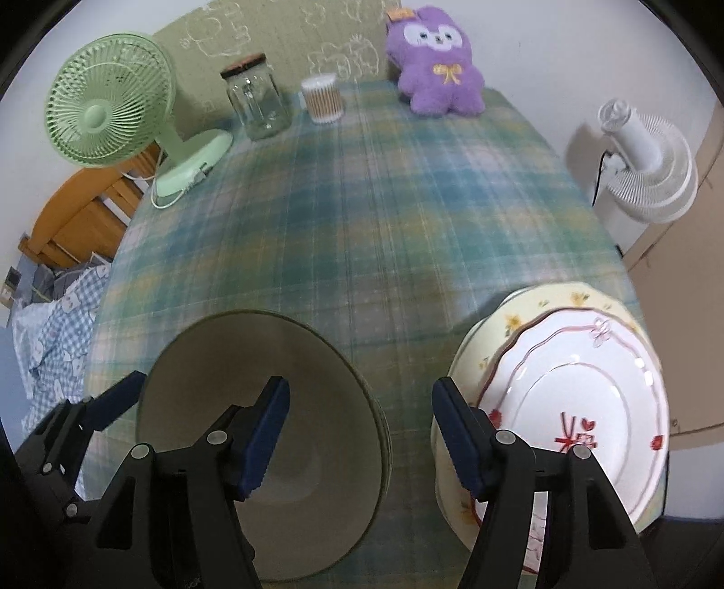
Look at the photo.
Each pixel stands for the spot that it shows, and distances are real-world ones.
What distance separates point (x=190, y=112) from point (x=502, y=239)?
615 millimeters
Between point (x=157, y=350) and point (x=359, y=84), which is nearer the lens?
Point (x=157, y=350)
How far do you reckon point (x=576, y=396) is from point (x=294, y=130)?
481 millimeters
